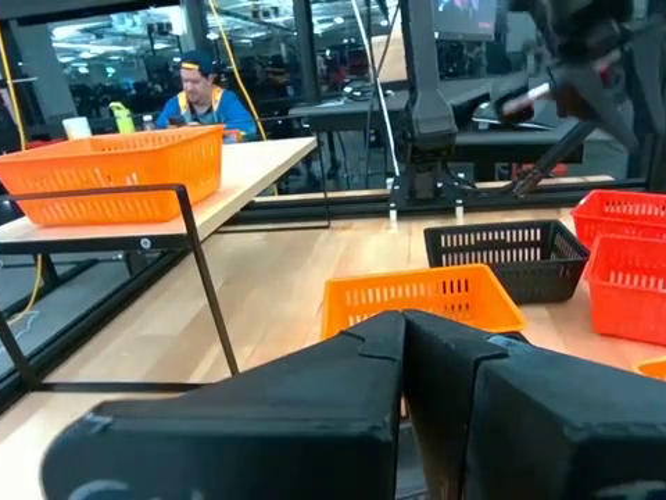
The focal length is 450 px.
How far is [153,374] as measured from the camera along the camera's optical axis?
43.5cm

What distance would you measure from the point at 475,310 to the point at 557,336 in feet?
0.251

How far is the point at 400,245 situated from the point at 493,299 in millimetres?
281

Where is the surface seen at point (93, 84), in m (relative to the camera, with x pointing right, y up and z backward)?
(-1.651, 1.147, -3.203)

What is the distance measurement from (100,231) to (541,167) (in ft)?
1.985

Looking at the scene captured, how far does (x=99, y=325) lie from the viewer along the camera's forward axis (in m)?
0.537

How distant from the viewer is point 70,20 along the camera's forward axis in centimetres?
308.8

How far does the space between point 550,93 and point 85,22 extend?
3.564 meters

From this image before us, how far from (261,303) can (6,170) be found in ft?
0.899

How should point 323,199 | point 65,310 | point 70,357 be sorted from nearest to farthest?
1. point 70,357
2. point 323,199
3. point 65,310

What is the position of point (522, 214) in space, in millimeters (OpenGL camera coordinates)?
(302, 56, -698)

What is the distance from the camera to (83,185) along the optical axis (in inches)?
14.73

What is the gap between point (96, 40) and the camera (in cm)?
312.8

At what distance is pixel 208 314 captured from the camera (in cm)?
53.5

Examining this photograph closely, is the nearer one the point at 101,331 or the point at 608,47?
the point at 608,47

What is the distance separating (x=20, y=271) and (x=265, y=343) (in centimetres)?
303.4

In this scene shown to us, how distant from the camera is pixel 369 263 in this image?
61.1 centimetres

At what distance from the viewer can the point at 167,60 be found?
3.163m

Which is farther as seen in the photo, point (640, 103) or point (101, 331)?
point (101, 331)

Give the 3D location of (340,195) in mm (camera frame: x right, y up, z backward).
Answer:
(16, 105, -866)

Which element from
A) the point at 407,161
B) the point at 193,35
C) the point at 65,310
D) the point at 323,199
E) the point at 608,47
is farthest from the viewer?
the point at 193,35

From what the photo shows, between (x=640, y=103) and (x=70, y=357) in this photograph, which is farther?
(x=70, y=357)

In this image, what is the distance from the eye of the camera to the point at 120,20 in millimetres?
3093
